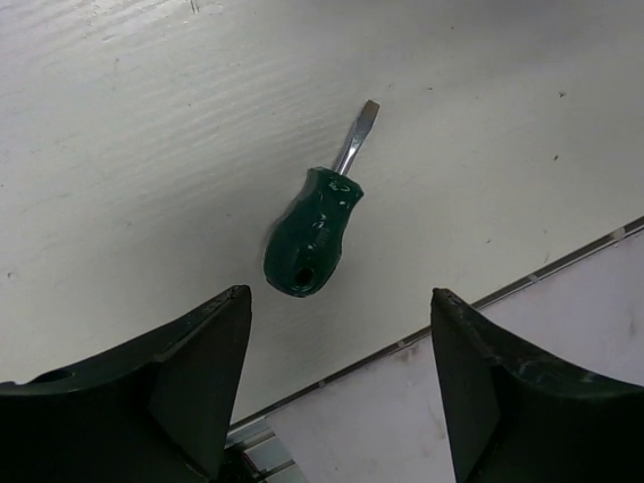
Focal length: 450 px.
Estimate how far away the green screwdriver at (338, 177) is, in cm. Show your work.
True size ≈ 9.8 cm
Edge pixels: (282, 291), (376, 103)
Size in pixels = √((376 − 282)² + (291 − 103)²) = 210 px
Depth = focal length × true size / size in pixels = 450 × 9.8 / 210 = 21.0 cm
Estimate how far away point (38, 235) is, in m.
0.195
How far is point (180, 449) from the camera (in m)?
0.093
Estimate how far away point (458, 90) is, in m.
0.222
